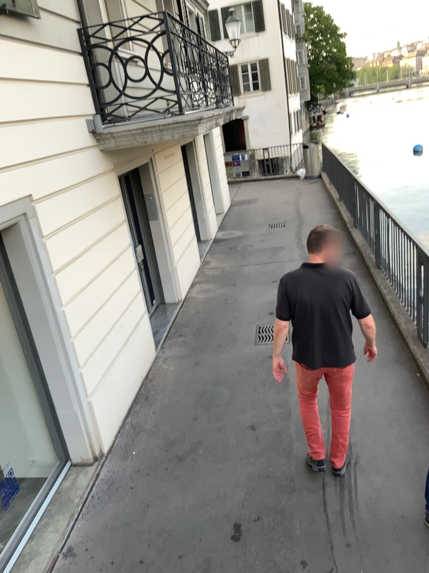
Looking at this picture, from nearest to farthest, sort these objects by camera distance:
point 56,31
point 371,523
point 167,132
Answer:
point 371,523, point 56,31, point 167,132

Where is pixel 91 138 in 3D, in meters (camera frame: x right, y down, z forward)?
(-1.16, -1.36, 4.47)

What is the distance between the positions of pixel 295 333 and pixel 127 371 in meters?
2.25

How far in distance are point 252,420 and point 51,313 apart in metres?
1.97

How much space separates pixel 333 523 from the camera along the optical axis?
3.13m

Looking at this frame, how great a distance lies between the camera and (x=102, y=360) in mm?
4328

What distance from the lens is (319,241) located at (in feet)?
9.91

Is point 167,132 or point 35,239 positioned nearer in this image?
point 35,239

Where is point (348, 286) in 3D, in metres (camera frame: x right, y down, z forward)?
(0.83, 0.01, 2.99)

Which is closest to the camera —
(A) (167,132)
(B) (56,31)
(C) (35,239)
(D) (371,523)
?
(D) (371,523)

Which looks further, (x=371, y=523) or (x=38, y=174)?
(x=38, y=174)

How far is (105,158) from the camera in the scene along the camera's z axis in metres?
4.70

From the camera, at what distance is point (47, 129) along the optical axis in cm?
366

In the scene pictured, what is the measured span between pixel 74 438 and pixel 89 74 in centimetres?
334

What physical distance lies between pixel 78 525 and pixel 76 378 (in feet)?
3.47

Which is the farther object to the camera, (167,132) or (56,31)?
(167,132)

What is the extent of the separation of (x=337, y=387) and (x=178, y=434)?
163 cm

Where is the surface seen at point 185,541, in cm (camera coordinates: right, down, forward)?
(-20, 170, 316)

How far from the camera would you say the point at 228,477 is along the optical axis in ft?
12.0

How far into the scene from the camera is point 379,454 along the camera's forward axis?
144 inches

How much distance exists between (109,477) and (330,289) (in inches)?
92.4

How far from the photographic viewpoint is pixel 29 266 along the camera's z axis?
3449 millimetres

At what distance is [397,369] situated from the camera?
4766mm
